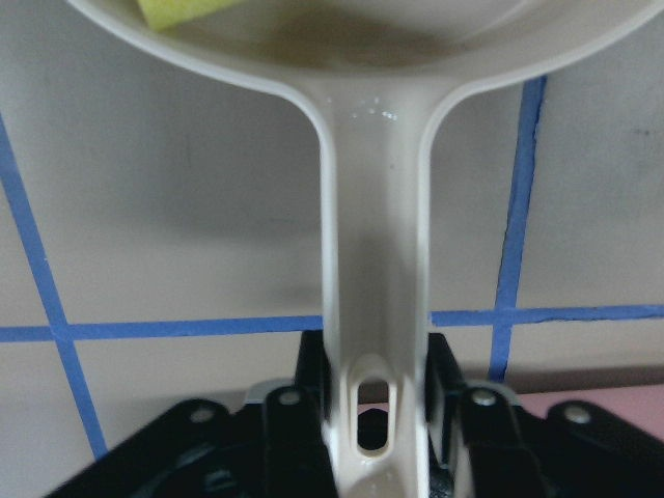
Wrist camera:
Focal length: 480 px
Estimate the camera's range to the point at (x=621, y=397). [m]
about 0.255 m

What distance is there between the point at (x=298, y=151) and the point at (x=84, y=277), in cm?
about 12.2 cm

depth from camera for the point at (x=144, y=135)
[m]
about 0.210 m

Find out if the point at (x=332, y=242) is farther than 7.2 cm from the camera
yes

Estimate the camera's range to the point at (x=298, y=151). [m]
about 0.214 m

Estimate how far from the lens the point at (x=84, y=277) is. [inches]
about 9.2 in

